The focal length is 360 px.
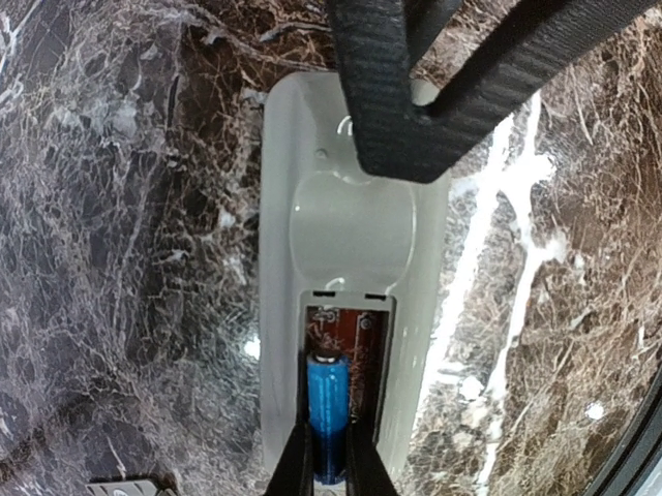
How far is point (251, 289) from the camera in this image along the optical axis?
0.364 ft

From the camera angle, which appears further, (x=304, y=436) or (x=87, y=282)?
(x=87, y=282)

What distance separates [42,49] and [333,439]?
0.180 m

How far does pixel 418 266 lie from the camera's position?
8.4 cm

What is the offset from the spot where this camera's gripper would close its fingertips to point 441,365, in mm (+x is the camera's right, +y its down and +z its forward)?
(38, -15, 20)

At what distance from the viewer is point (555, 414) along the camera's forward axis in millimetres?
114

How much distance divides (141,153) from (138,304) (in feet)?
0.173

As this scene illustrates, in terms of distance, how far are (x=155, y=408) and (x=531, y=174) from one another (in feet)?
0.532

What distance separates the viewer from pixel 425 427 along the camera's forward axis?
0.117 meters

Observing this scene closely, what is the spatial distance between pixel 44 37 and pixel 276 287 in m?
0.145

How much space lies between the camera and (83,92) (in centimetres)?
10.2

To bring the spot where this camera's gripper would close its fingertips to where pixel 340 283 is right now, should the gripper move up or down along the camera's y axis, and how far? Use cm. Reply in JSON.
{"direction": "up", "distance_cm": 4.6}

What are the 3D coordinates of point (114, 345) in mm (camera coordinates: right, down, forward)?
(-81, 37, 118)

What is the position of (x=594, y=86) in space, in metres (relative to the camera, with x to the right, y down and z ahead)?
(0.098, -0.059, 0.092)

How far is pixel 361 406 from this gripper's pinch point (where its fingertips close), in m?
0.013

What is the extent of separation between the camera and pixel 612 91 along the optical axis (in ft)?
0.300

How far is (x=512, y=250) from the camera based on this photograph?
104 mm

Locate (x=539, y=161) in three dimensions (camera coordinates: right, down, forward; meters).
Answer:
(0.071, -0.029, 0.099)

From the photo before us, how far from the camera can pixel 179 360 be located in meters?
0.117

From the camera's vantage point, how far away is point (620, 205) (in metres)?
0.098

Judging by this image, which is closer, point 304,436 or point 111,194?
point 304,436

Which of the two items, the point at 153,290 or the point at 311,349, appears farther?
the point at 153,290

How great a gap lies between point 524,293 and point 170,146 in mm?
127

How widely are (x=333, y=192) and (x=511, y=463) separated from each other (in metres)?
0.137

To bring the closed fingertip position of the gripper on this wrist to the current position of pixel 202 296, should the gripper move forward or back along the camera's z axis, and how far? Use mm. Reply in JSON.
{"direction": "forward", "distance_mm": 20}
